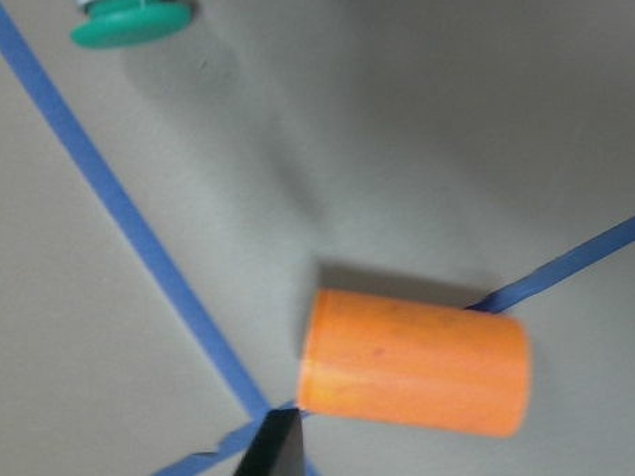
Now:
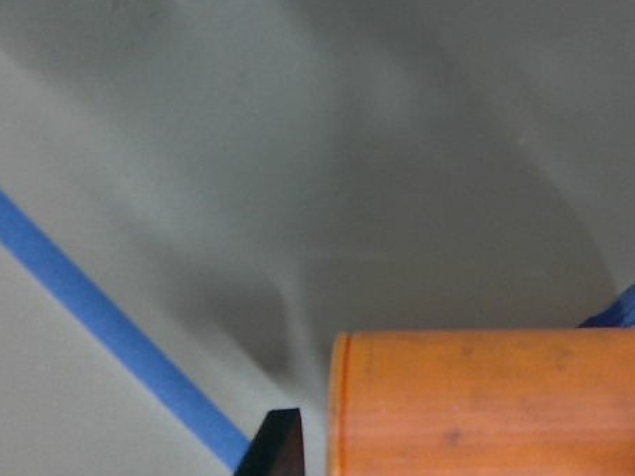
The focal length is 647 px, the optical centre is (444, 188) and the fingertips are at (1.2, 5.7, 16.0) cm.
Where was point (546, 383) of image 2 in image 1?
[437, 333]
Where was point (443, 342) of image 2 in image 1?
[381, 301]
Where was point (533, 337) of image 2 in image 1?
[434, 308]
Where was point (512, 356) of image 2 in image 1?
[419, 315]
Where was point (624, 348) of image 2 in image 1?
[486, 321]
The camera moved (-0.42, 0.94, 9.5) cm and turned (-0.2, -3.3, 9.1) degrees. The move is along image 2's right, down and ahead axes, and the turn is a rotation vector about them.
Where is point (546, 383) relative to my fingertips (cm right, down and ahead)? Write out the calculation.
Same point in image 1: (437, 333)
Lens distortion: small
With the camera's turn undone = (437, 333) rotated by (0.2, 3.3, -9.1) degrees = (497, 327)
Disparity in y = 327 - 383 = -56 px
Pixels from centre = 327 - 188 = 139 px
Depth = (focal length * move down - pixels from centre * move ahead) / disparity = (647 * 0.94 - 139 * 9.5) / (-56) = (608.18 - 1320.5) / (-56) = -712.32 / (-56) = 12.7 cm
Right of the camera = (x - centre x) * depth / focal length = (546 - 444) * 12.7 / 647 = 2.0 cm
Down from the camera = (y - centre y) * depth / focal length = (383 - 188) * 12.7 / 647 = 3.8 cm
From the fingertips = (right, down, depth) - fingertips = (2.0, 3.8, 12.7) - (1.2, 5.7, 16.0) = (0.8, -1.9, -3.3) cm
Would the fingertips close on that exact spot? no
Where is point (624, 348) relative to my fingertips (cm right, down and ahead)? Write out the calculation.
Same point in image 1: (486, 321)
Lens distortion: small
With the camera's turn undone = (486, 321) rotated by (0.2, 3.3, -9.1) degrees = (544, 308)
Disparity in x = 544 - 624 = -80 px
Pixels from centre = 544 - 444 = 100 px
Depth = (focal length * move right - pixels from centre * move ahead) / disparity = (647 * (-0.42) - 100 * 9.5) / (-80) = (-271.74 - 950) / (-80) = -1221.74 / (-80) = 15.3 cm
Right of the camera = (x - centre x) * depth / focal length = (624 - 444) * 15.3 / 647 = 4.3 cm
Down from the camera = (y - centre y) * depth / focal length = (348 - 188) * 15.3 / 647 = 3.8 cm
From the fingertips = (right, down, depth) - fingertips = (4.3, 3.8, 15.3) - (1.2, 5.7, 16.0) = (3.1, -1.9, -0.7) cm
Would the fingertips close on that exact spot? no
